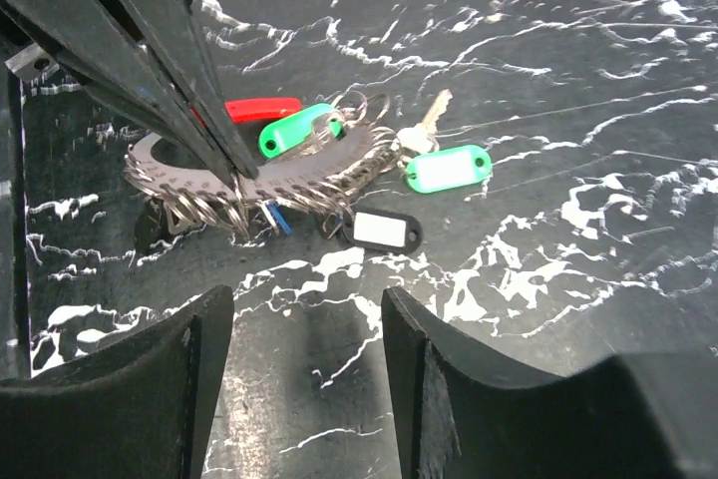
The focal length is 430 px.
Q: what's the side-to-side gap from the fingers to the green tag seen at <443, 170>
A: Right 75 mm.
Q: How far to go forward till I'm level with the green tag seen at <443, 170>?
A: 107 mm.
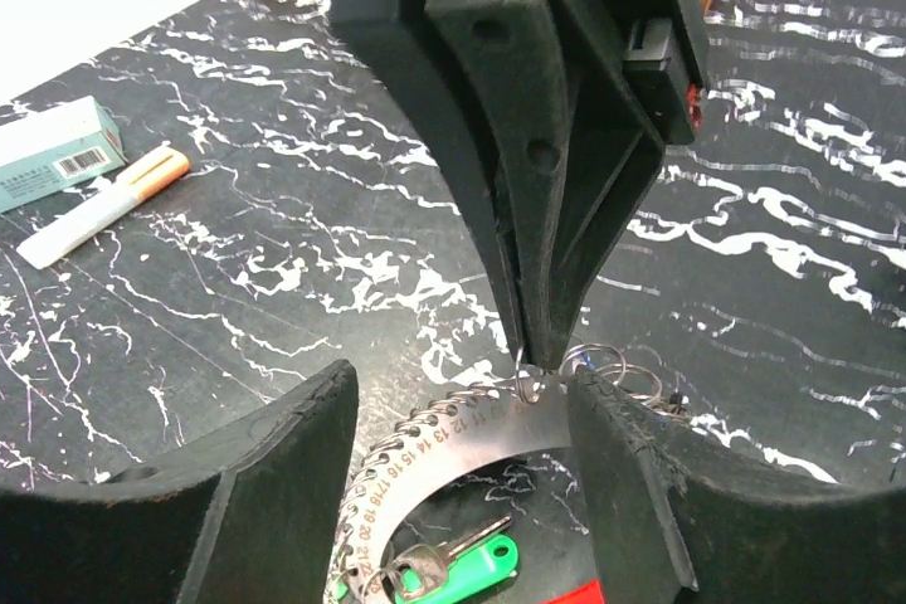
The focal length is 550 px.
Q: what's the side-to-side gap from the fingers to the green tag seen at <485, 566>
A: Right 8 mm.
